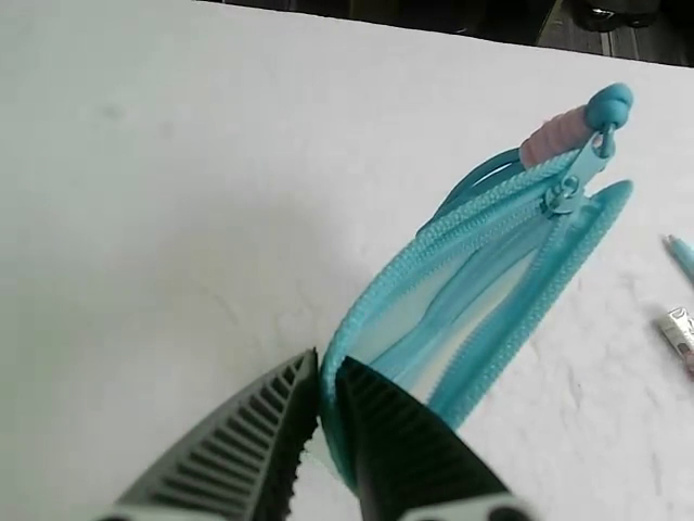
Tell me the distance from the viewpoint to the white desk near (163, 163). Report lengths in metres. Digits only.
0.398
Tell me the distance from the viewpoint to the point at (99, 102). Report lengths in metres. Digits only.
0.420
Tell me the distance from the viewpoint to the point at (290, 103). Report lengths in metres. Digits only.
0.423
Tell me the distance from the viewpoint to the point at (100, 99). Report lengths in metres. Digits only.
0.422
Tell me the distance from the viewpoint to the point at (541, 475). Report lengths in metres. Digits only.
0.312
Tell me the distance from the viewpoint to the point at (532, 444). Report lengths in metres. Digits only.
0.319
